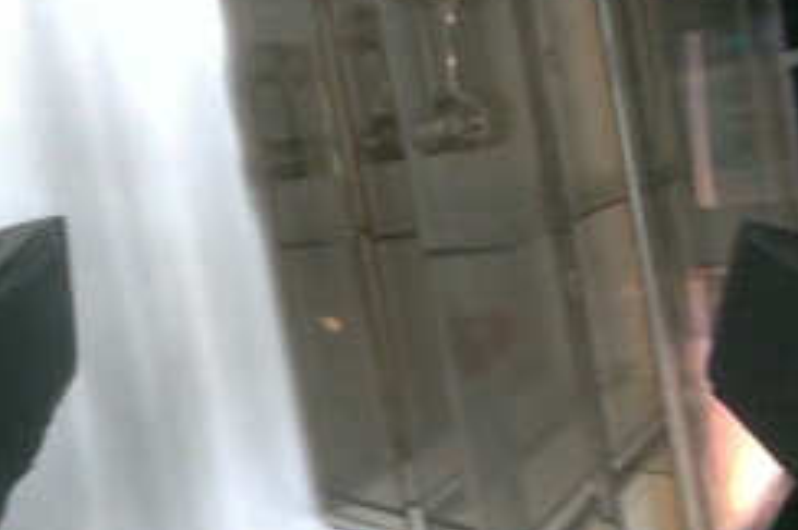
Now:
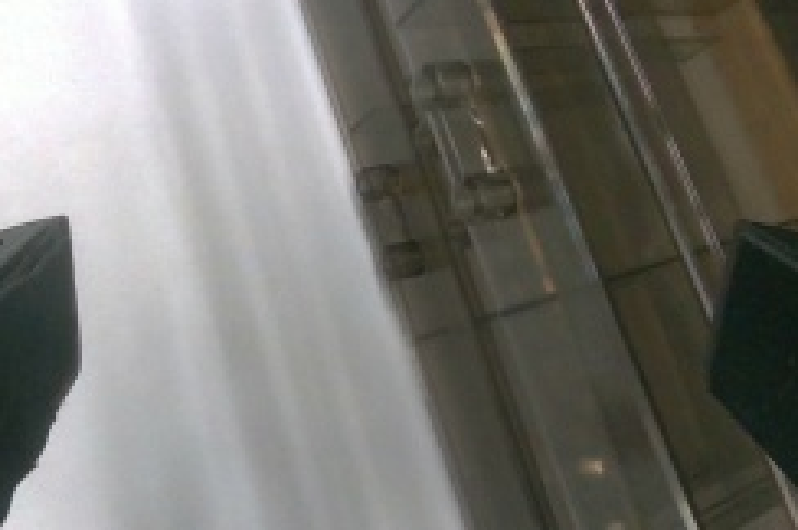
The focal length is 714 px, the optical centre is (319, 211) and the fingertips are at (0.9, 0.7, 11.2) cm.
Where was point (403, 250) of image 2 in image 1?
[287, 149]
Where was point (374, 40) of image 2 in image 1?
out of view
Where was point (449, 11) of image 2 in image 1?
out of view
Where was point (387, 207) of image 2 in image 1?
[272, 97]
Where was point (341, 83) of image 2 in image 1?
out of view
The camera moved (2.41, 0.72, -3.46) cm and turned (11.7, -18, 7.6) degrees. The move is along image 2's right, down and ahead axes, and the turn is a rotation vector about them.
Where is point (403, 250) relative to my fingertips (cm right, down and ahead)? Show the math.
In image 1: (287, 149)
Lens distortion: small
With the camera's turn undone = (287, 149) rotated by (-11.7, 18, -7.6) degrees = (518, 286)
Parallax in x = 518 - 403 = 115 px
Pixels from centre = 518 - 319 = 199 px
Depth = (focal length * move right - pixels from centre * move ahead) / parallax = (714 * 2.41 - 199 * (-3.46)) / 115 = (1720.74 - (-688.54)) / 115 = 2409.28 / 115 = 21.0 cm
Right of the camera = (x - centre x) * depth / focal length = (403 - 319) * 21.0 / 714 = 2.5 cm
Down from the camera = (y - centre y) * depth / focal length = (250 - 211) * 21.0 / 714 = 1.1 cm
Offset = (right, down, depth) - fingertips = (2.5, 1.1, 21.0) - (0.9, 0.7, 11.2) = (1.6, 0.4, 9.8) cm
If I closed now, would that point be between the fingertips? no
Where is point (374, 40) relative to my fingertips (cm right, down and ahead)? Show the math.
In image 1: out of view, so can't triangulate
Depth by eye ~ 21.8 cm
Right of the camera = (x - centre x) * depth / focal length = (374 - 319) * 21.8 / 714 = 1.7 cm
Down from the camera = (y - centre y) * depth / focal length = (40 - 211) * 21.8 / 714 = -5.2 cm
Offset = (right, down, depth) - fingertips = (1.7, -5.2, 21.8) - (0.9, 0.7, 11.2) = (0.8, -5.9, 10.6) cm
If I closed now, would that point be between the fingertips? no
